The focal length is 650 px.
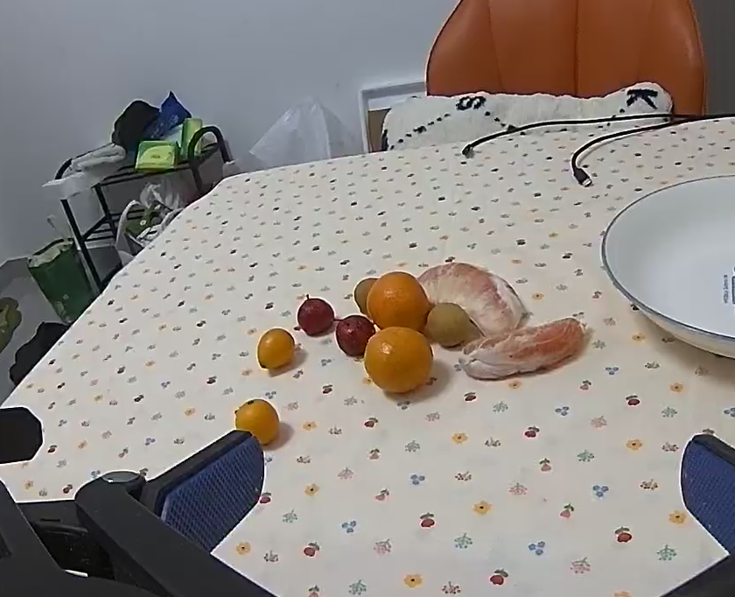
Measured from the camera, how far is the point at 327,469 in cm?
33.7

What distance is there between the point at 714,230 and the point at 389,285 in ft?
0.760

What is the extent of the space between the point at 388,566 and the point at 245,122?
6.570 ft

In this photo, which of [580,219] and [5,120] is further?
[5,120]

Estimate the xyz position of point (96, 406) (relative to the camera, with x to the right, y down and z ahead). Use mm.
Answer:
(-196, 77, 437)

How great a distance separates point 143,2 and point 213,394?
1.969 m

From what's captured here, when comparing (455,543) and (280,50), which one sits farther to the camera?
(280,50)

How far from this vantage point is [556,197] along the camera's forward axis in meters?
0.543

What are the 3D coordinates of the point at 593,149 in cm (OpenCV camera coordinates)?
(22.4, -15.0, 61.6)

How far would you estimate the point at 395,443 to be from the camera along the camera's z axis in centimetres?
34.1

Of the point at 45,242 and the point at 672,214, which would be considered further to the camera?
the point at 45,242

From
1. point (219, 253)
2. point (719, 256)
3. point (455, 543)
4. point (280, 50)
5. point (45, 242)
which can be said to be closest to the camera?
point (455, 543)

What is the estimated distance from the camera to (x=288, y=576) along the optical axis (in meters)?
0.282

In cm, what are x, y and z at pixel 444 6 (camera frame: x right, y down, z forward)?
(20.4, -84.3, 175.1)

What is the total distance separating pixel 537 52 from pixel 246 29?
1219mm

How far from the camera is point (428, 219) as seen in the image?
563 millimetres

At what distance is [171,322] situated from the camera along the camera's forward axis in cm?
51.5

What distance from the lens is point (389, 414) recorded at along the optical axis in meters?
0.362

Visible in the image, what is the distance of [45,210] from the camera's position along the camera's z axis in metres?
2.533

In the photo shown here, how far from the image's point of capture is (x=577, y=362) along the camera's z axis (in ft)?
1.172

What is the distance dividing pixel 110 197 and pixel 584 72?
1.850 m

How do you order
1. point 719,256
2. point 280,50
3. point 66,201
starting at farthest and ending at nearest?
1. point 66,201
2. point 280,50
3. point 719,256

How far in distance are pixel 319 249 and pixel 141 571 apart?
0.502m
